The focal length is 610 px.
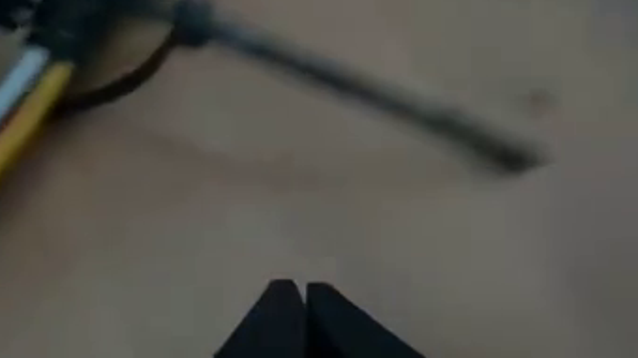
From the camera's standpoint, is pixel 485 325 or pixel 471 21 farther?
pixel 471 21

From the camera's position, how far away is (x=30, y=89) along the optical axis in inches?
5.13

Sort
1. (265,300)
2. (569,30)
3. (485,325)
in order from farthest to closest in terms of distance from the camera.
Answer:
(569,30)
(485,325)
(265,300)

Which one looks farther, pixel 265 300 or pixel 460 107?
pixel 460 107

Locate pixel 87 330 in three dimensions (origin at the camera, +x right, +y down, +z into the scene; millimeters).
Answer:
(-50, 33, 126)

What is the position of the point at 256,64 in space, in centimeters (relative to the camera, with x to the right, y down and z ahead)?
(-1.5, -2.7, 14.6)

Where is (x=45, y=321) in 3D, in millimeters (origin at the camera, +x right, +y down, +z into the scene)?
(-60, 31, 127)

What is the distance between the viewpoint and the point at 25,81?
0.129 m

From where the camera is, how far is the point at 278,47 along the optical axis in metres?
0.147

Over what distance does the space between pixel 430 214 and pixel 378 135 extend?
0.068ft

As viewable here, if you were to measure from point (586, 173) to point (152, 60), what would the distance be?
0.327ft

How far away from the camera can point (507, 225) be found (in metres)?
0.128

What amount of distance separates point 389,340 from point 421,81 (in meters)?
0.074

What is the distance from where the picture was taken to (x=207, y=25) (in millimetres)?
149

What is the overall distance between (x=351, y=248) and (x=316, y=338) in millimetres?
44

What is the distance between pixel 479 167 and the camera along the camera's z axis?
0.133m

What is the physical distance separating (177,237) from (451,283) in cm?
5.8

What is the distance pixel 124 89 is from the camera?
147 mm

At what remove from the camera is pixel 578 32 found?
0.142 meters

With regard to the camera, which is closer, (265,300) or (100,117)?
(265,300)

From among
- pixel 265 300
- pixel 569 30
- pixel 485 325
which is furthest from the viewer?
pixel 569 30

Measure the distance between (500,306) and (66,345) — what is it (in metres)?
0.089

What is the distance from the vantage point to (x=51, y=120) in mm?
145
